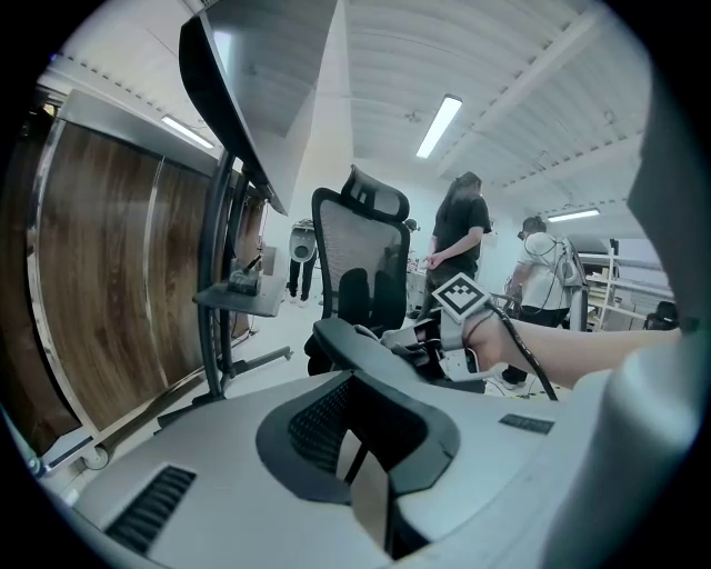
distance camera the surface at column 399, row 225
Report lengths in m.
about 0.776 metres

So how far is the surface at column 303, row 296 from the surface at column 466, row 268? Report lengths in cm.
about 186.4 centimetres

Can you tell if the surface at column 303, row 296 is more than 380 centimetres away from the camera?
nope

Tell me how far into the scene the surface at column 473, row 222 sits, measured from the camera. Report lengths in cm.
about 93.4 centimetres

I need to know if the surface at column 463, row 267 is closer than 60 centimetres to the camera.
nope

